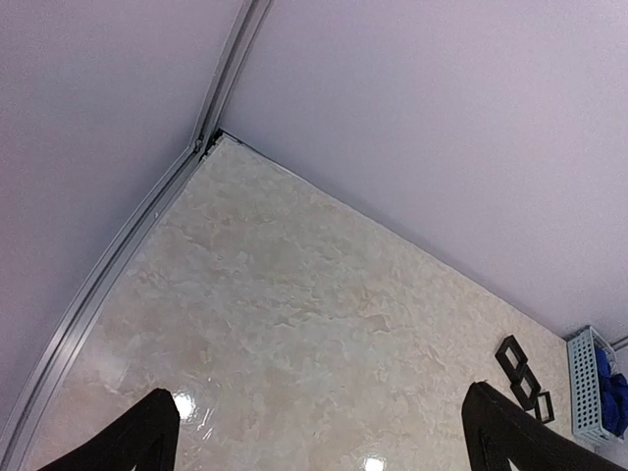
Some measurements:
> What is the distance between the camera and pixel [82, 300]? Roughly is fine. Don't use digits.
three hundred twenty-five millimetres
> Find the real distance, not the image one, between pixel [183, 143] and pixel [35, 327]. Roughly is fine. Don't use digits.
three hundred forty-eight millimetres
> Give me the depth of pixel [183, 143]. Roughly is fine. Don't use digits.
five hundred one millimetres
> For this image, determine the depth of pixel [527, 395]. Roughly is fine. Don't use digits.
five hundred thirty-seven millimetres
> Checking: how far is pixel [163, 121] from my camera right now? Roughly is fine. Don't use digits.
three hundred seventy-seven millimetres
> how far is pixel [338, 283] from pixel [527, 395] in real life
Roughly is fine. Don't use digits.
four hundred sixty-eight millimetres
